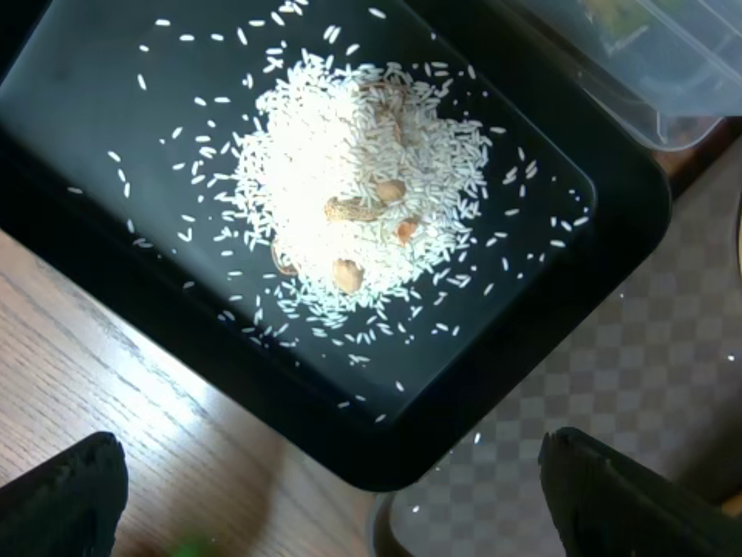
Operator: Quick one: in the hand's frame, is the black tray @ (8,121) up or down from the tool line, and how far?
A: down 37 mm B: up 37 mm
Robot: B
Operator: Sideways distance, fingertips to the black tray?
A: left 148 mm B: right 148 mm
Robot: A
Operator: How far forward must the end effector still travel before its fingertips draw even with the black tray?
A: 167 mm B: 319 mm
Robot: A
